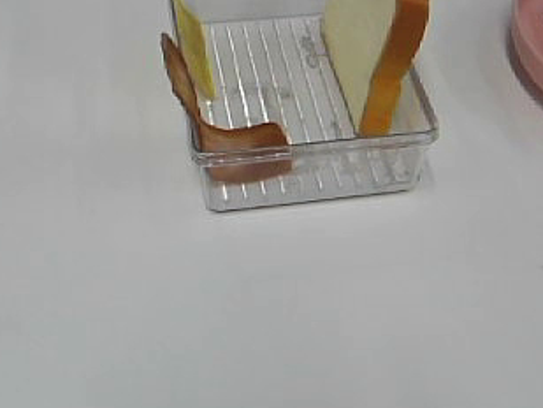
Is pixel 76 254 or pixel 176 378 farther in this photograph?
pixel 76 254

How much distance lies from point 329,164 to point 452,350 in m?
0.120

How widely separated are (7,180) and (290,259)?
0.168 meters

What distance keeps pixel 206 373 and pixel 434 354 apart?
112 millimetres

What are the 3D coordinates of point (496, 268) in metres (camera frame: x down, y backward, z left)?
(0.034, -0.461, -0.121)

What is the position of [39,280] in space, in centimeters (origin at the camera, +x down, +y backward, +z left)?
(3.9, -45.0, 11.9)

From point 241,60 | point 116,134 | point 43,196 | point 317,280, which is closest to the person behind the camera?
point 317,280

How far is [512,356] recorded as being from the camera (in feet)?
1.389

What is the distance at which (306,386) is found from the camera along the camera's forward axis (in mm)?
410

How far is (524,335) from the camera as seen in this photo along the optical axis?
431 millimetres

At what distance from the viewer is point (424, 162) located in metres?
0.514

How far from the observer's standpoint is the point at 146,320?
433 mm

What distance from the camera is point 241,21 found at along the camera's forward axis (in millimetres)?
602

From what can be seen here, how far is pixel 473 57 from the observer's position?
58.2cm

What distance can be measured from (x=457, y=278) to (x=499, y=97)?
0.155 metres

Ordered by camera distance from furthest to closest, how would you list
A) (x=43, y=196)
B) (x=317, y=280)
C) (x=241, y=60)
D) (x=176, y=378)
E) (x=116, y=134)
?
(x=241, y=60), (x=116, y=134), (x=43, y=196), (x=317, y=280), (x=176, y=378)

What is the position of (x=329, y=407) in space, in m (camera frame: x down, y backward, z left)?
(0.095, -0.402, -0.027)

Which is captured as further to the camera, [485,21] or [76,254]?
[485,21]

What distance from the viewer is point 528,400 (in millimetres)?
407

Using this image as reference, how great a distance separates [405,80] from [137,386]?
228 millimetres

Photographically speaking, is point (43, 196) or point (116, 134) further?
point (116, 134)

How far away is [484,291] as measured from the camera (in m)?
0.450

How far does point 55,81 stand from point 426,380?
0.300 meters
